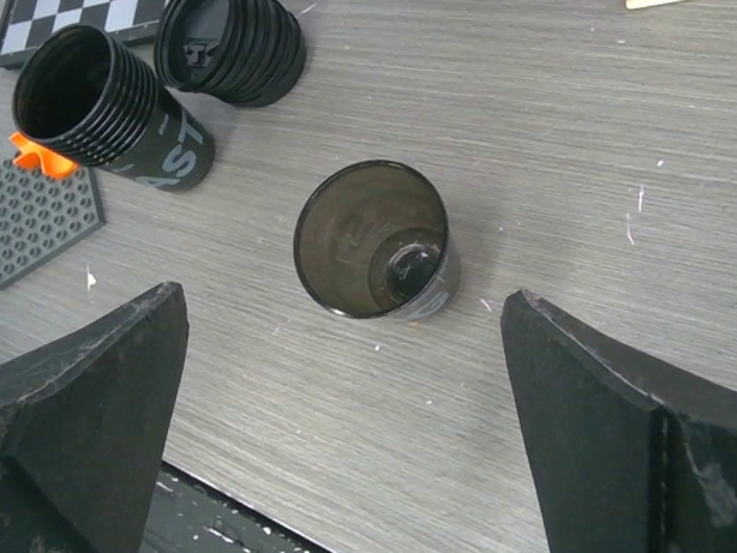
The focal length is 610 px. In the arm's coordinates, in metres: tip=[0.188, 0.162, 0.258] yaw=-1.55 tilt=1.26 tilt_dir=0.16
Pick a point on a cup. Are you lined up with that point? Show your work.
Cup: at (377, 257)
Spot straight below the gripper: (509, 393)
Gap right in the picture ≈ -0.073 m
Gap up in the picture ≈ 0.088 m
Picture right, in the arm's axes = (cos(yaw), sin(yaw)) = (cos(-1.55), sin(-1.55)) = (0.021, -1.000)
Picture up, in the arm's axes = (-sin(yaw), cos(yaw)) = (1.000, 0.021)
Move = gap right × picture right + gap up × picture up = -0.073 × (0.021, -1.000) + 0.088 × (1.000, 0.021) = (0.086, 0.075) m
Target = tip + move = (0.188, 0.162) + (0.086, 0.075) = (0.274, 0.237) m
Distance to move = √(0.086² + 0.075²) = 0.114 m
Lined up (within 0.02 m)? 0.114 ≥ 0.02, so no
